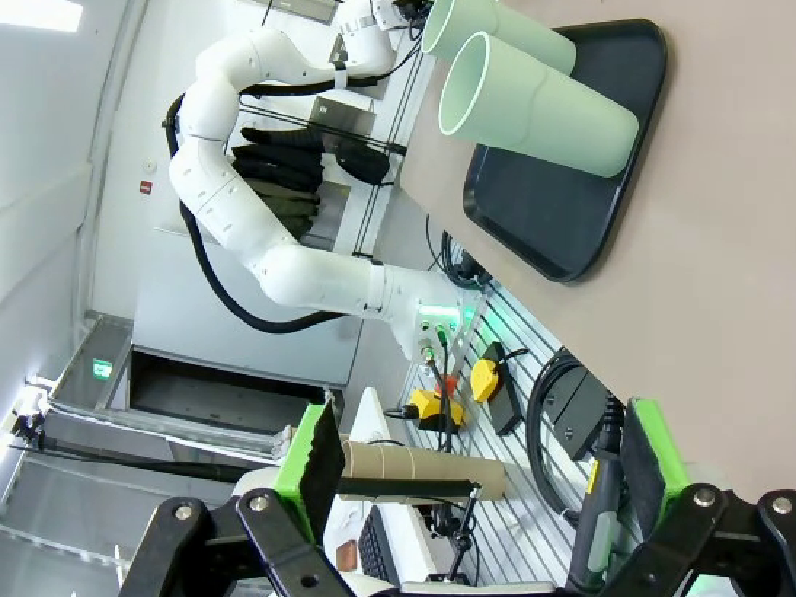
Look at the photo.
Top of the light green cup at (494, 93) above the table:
162 mm
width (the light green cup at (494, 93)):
70 mm
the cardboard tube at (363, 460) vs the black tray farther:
the cardboard tube
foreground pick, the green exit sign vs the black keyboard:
the black keyboard
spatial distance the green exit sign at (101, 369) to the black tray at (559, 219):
4699 mm
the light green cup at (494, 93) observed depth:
367 mm
